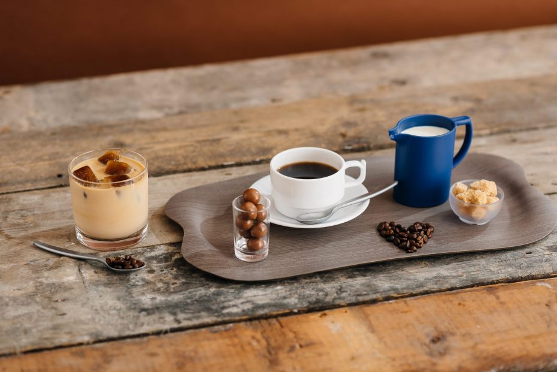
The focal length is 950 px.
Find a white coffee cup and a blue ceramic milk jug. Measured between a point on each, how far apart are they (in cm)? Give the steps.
White coffee cup: at (310, 189), depth ~ 110.5 cm
Blue ceramic milk jug: at (427, 157), depth ~ 116.4 cm
Offset across the image ~ 15.0 cm
Depth offset = 116.4 - 110.5 = 5.9 cm
Straight-line distance = sqrt(offset across the image**2 + depth offset**2) = sqrt(15.0**2 + 5.9**2) = 16.1 cm
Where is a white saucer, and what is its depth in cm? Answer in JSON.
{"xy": [332, 221], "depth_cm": 112.4}
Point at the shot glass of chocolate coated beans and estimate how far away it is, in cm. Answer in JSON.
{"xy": [251, 226], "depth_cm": 107.5}
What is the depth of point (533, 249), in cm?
111.1
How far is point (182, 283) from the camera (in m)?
1.058
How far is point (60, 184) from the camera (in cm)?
128.6
